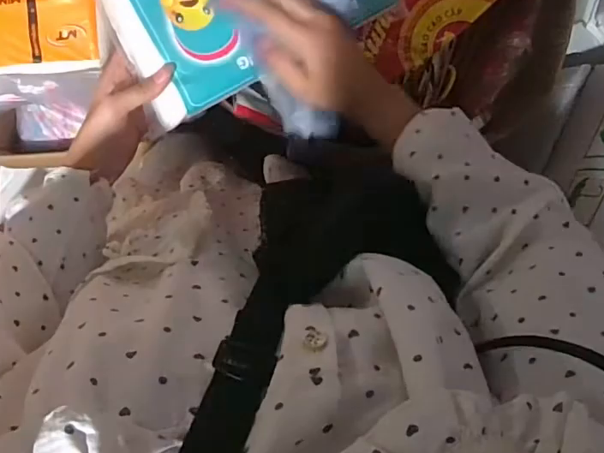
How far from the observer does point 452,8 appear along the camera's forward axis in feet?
1.78

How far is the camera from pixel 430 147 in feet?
1.35

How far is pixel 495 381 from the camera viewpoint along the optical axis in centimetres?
28.3

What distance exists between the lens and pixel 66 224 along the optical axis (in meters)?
0.40

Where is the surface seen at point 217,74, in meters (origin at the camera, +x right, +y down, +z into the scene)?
(-0.072, -0.132, 0.439)

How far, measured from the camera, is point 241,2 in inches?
16.63

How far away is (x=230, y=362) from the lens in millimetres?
253

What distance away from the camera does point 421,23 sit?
0.55m

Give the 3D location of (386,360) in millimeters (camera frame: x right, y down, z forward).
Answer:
(44, 68, 260)

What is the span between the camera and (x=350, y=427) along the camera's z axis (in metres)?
0.23

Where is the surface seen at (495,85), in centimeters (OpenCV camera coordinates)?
(24.4, -15.9, 60.1)

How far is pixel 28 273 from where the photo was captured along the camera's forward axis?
1.211 ft
